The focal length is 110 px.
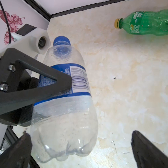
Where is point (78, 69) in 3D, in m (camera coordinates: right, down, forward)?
(-0.006, -0.017, 0.131)

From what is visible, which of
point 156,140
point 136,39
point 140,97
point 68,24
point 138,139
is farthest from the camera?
point 68,24

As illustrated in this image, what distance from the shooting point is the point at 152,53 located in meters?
0.324

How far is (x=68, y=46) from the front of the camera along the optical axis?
152 millimetres

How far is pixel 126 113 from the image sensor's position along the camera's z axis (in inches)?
13.17

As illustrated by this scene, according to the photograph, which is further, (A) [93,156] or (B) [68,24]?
(B) [68,24]

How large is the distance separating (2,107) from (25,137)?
0.113ft

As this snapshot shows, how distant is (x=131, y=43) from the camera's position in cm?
36.5

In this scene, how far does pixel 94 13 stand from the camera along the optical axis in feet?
1.598

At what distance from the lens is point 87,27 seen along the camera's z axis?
1.621ft

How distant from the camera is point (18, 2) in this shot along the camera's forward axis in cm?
59.5

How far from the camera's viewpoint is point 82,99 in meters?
0.111

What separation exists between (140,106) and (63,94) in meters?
0.276

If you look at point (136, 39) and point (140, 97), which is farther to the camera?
point (136, 39)

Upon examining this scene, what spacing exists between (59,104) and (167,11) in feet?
1.139

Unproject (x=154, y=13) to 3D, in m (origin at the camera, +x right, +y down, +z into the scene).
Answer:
(0.190, -0.179, 0.289)

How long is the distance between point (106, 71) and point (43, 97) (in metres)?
0.317
